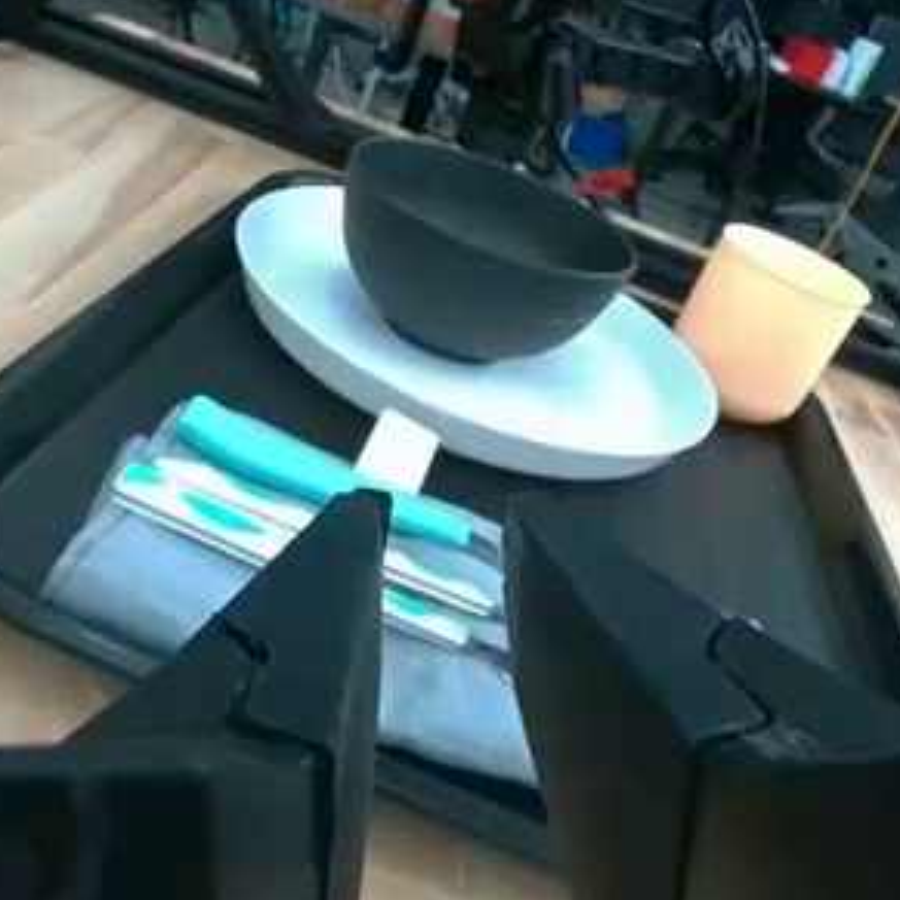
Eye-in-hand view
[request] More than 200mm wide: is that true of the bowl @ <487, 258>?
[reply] no
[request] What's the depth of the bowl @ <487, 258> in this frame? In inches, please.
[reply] 16.9in
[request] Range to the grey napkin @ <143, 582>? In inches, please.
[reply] 11.3in
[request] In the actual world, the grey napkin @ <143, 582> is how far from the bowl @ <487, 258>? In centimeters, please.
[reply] 21.3cm
